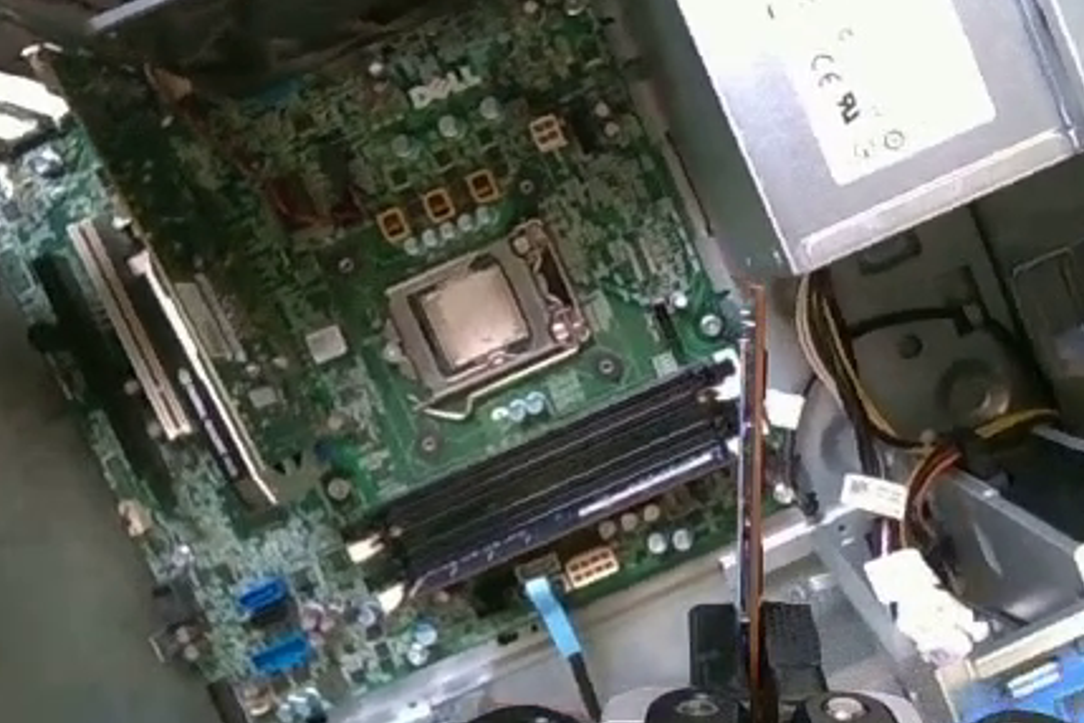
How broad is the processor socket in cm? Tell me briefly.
That'd be about 6.7 cm.
